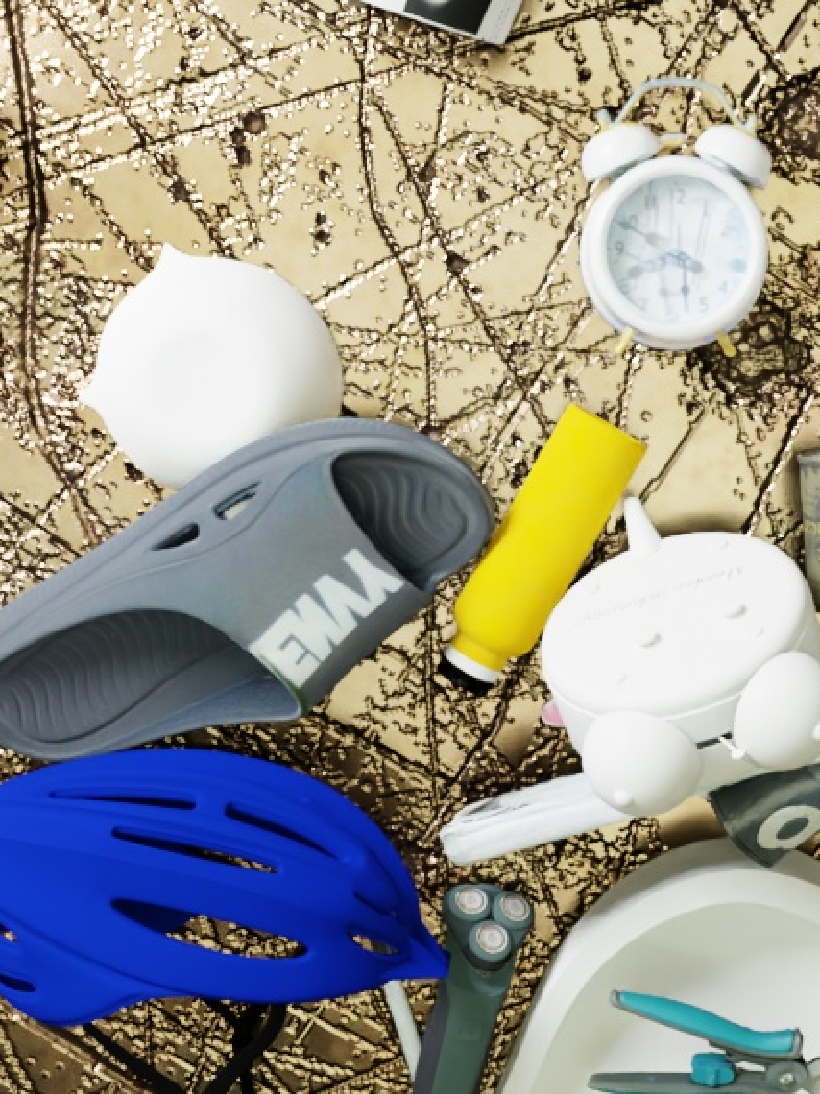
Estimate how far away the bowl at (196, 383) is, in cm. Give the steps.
Endpoints: (84, 404), (311, 303)
True size ≈ 11.5 cm
Size in pixels = √((311 - 84)² + (404 - 303)²) = 248 px
Focal length ≈ 1760 px
Depth = focal length · true size / size in pixels = 1760 · 11.5 / 248 = 81.6 cm
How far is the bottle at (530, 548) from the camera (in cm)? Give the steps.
Endpoints: (609, 423), (459, 685)
True size ≈ 14.5 cm
Size in pixels = √((609 - 459)² + (685 - 423)²) = 302 px
Depth = focal length · true size / size in pixels = 1760 · 14.5 / 302 = 84.5 cm
